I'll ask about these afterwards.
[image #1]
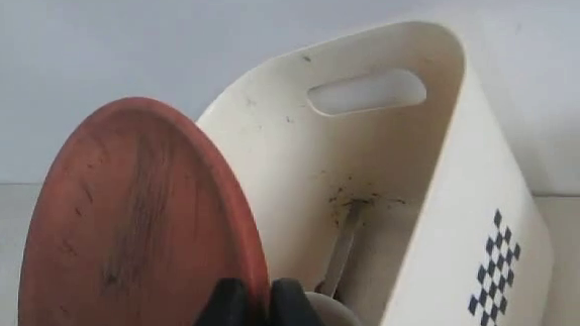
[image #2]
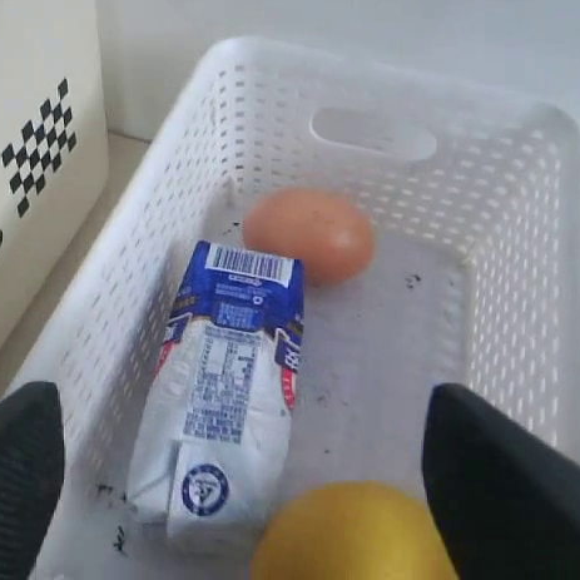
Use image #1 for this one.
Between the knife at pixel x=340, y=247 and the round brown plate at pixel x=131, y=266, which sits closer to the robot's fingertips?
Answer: The round brown plate
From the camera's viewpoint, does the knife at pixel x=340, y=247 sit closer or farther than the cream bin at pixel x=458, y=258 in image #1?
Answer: Farther
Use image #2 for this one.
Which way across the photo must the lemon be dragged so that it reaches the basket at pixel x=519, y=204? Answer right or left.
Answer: Right
